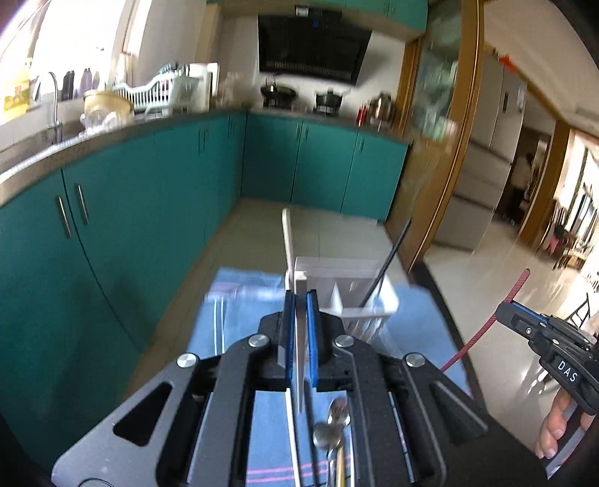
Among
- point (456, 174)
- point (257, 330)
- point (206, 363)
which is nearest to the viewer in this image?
point (206, 363)

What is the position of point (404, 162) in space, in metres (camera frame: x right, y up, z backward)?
(0.859, 0.623, -1.682)

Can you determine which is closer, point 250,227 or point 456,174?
point 456,174

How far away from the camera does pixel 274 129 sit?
5.140ft

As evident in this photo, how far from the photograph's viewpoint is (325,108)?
166.1 cm

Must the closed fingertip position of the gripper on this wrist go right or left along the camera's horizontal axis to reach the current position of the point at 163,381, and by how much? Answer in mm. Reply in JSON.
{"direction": "left", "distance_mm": 41}

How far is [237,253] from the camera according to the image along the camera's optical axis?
131.0 centimetres

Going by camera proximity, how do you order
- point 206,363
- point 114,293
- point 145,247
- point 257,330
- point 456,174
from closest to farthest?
point 206,363 < point 257,330 < point 114,293 < point 145,247 < point 456,174

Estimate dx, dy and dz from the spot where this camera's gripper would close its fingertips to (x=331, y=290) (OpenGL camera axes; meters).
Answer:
(0.047, -0.040, -0.197)

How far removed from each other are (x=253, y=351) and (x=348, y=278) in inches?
10.50

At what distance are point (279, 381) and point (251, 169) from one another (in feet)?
5.973

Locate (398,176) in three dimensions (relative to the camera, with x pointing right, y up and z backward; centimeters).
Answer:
(81.0, 50.9, -170.7)

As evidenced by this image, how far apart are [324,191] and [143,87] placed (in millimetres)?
1485

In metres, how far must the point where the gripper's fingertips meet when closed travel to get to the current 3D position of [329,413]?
0.269

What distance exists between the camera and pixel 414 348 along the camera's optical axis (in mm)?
386

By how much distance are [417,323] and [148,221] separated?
0.840m

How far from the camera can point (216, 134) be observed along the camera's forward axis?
3.544 ft

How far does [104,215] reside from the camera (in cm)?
43.6

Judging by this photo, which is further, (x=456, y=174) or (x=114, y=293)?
(x=456, y=174)

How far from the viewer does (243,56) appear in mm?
1590

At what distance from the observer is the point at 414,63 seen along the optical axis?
1415 millimetres

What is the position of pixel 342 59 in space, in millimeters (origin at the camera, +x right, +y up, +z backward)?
(364, 1505, -1480)

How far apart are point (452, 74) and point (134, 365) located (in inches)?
86.20

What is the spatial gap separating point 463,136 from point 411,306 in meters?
1.067

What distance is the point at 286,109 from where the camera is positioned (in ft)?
5.379

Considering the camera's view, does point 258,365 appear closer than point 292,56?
Yes

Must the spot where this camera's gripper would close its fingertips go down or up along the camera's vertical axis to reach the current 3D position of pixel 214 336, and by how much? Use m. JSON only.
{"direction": "down", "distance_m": 0.137}
